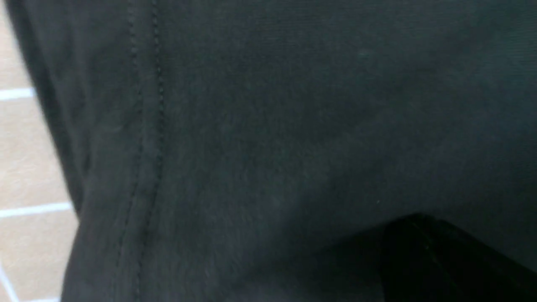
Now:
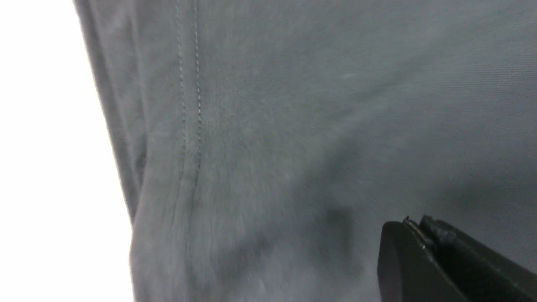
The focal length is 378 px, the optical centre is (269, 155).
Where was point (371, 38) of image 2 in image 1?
out of view
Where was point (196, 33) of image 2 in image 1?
out of view
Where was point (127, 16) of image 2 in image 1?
out of view
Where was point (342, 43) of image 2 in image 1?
out of view
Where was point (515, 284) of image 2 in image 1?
on the gripper
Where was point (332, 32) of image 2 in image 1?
out of view
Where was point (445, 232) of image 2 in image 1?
on the gripper
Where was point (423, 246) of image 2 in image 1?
on the gripper
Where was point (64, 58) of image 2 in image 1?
out of view
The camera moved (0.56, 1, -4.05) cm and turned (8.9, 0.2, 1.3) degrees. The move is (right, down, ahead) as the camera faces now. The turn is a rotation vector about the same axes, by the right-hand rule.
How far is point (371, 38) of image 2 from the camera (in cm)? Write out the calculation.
Same point in image 1: out of view, so can't triangulate
Estimated depth ≈ 15.7 cm
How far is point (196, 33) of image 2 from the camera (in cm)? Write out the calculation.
Same point in image 1: out of view, so can't triangulate
Estimated depth ≈ 14.6 cm
